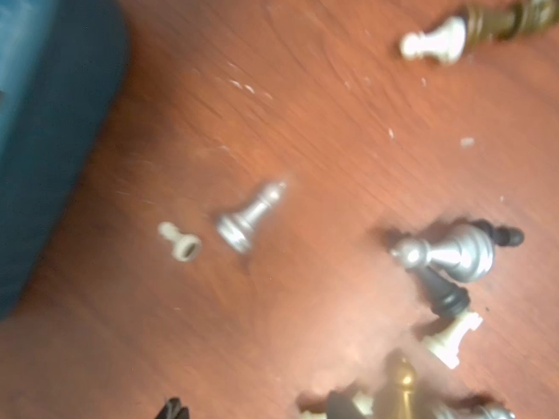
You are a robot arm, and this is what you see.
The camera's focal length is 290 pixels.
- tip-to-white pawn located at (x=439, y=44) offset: 8.4 centimeters to the right, 10.3 centimeters up and 9.8 centimeters forward.
